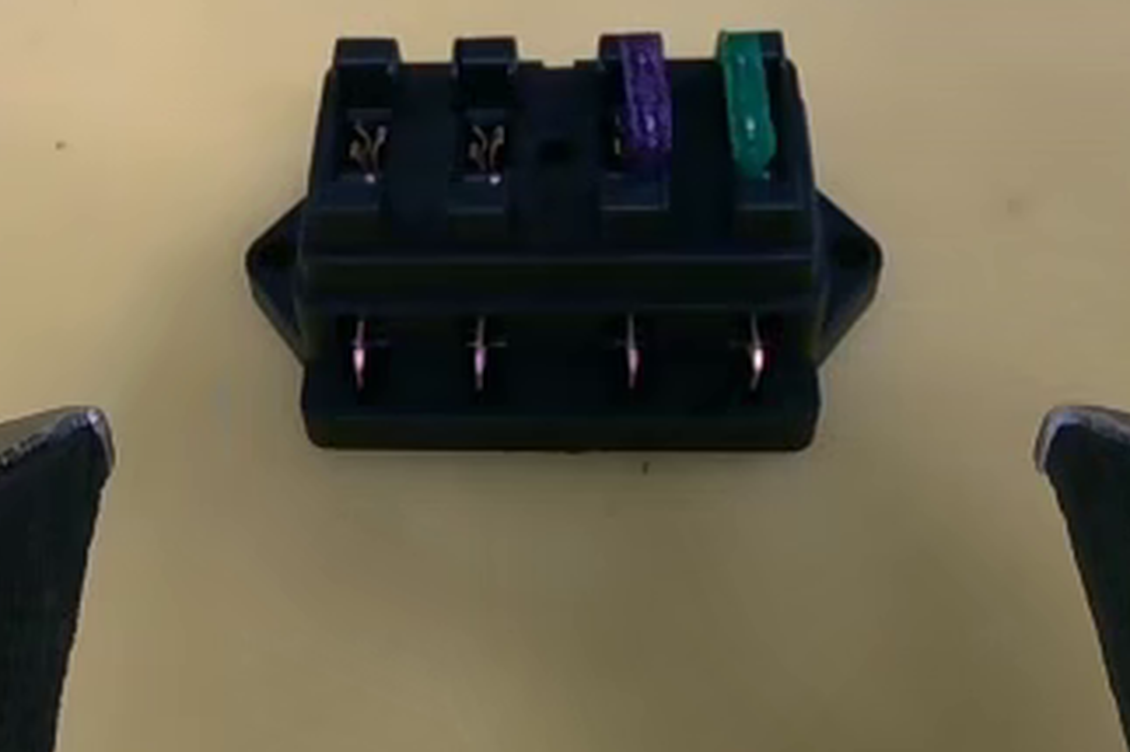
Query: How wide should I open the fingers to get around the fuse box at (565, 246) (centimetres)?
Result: 4.5 cm
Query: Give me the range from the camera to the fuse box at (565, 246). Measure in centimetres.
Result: 14.9 cm
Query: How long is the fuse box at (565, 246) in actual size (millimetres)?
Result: 77 mm
